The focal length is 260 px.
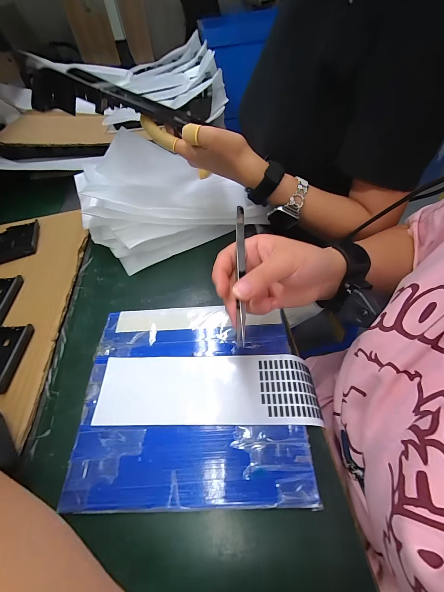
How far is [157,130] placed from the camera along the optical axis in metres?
0.322

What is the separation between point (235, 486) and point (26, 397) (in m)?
0.217

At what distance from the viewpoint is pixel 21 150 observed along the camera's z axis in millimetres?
531

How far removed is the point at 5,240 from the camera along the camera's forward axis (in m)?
0.419

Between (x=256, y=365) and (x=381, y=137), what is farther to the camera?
(x=381, y=137)

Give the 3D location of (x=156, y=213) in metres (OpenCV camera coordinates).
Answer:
(-0.088, -0.111, 0.352)

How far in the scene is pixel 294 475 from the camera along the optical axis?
0.212 meters

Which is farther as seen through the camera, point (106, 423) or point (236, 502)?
point (106, 423)

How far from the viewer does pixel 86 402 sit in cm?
25.4

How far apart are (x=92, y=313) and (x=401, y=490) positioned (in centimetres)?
33.1

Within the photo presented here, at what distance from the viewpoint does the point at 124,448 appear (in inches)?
9.02

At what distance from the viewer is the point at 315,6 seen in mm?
303

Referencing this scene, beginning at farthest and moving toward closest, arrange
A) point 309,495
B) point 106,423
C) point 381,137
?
point 381,137 → point 106,423 → point 309,495

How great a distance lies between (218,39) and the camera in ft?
5.133

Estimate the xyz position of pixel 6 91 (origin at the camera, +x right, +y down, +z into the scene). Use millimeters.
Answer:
(-495, -470, 604)

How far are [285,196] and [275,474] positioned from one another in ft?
1.000

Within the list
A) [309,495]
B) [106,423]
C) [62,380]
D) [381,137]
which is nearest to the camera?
[309,495]

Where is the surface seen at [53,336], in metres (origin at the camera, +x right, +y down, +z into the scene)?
(-0.196, 0.047, 0.305)

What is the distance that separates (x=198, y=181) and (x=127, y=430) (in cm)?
39.7

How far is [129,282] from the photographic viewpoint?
1.188 feet

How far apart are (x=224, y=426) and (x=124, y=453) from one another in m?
0.089

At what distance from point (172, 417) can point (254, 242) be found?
0.177 m

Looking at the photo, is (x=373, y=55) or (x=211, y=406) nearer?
(x=211, y=406)
